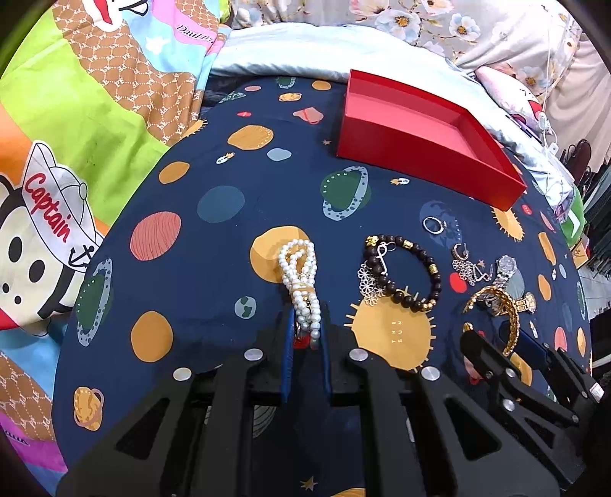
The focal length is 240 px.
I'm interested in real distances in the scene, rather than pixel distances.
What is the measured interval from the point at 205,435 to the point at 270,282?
11.6 cm

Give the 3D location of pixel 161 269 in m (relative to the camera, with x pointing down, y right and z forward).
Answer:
(0.015, -0.104, 0.146)

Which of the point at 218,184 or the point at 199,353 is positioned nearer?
the point at 199,353

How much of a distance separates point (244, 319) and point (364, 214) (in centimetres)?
12.6

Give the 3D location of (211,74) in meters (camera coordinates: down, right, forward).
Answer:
(-0.343, -0.185, 0.341)

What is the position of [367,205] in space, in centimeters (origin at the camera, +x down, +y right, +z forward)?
(-3.8, 5.4, 19.8)

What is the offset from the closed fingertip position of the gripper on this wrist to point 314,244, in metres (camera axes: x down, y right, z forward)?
(-0.038, 0.007, 0.041)

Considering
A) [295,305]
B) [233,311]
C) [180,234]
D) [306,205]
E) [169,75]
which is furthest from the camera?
[169,75]

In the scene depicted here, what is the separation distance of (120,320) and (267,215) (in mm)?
140

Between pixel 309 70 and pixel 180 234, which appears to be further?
pixel 309 70

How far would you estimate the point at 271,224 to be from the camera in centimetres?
17.7

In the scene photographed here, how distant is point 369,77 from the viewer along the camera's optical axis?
322mm

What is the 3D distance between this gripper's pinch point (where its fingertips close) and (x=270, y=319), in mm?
24

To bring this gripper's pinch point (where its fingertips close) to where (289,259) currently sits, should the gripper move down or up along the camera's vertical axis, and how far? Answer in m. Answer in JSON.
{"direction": "up", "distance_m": 0.028}

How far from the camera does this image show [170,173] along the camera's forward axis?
0.200m

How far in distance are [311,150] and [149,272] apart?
0.633 ft

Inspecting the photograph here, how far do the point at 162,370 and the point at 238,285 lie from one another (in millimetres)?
77

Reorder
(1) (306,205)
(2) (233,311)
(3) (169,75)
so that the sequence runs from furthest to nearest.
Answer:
(3) (169,75) > (1) (306,205) > (2) (233,311)

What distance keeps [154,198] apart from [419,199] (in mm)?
253

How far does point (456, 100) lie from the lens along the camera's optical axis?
387 millimetres

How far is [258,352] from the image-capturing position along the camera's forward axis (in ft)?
0.238

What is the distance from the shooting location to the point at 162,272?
14.5 cm

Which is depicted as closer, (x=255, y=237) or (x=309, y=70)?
(x=255, y=237)

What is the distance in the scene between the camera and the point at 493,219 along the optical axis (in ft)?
0.700

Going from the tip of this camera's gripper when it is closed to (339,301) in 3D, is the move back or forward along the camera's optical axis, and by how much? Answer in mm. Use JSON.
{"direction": "forward", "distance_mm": 19}

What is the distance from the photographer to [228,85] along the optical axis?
0.382 metres

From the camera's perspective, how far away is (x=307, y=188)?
20.1cm
